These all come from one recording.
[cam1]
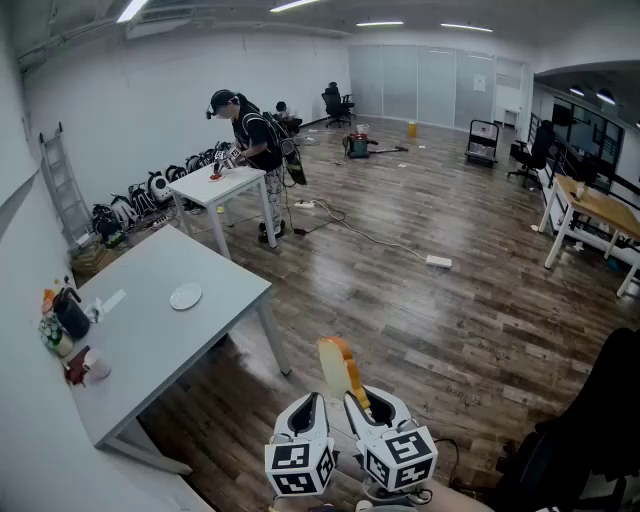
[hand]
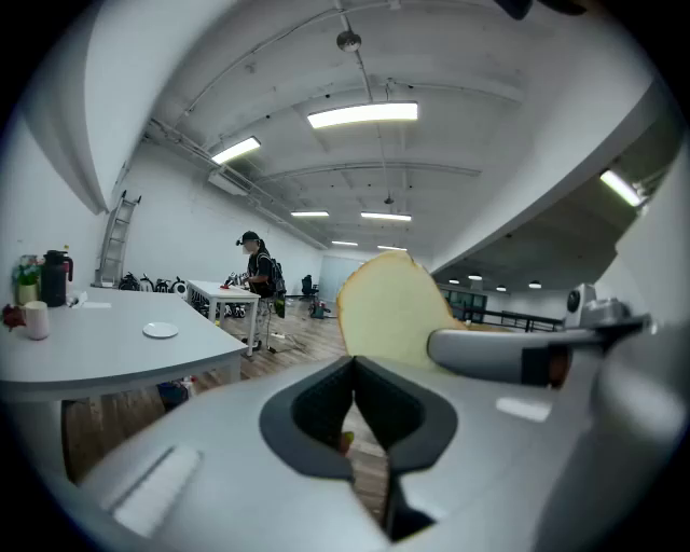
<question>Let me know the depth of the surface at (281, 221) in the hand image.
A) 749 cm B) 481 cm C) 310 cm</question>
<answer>B)</answer>
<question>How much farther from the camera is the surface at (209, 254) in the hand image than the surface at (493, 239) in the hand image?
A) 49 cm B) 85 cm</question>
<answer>B)</answer>
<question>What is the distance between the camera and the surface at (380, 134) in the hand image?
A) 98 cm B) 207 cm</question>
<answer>B)</answer>
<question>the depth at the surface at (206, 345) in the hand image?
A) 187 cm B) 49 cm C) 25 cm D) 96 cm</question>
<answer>B)</answer>
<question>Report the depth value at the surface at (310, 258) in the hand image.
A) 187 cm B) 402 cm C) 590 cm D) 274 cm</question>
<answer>C)</answer>
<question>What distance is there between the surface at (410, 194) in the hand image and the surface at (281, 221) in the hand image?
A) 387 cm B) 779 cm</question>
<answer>A)</answer>
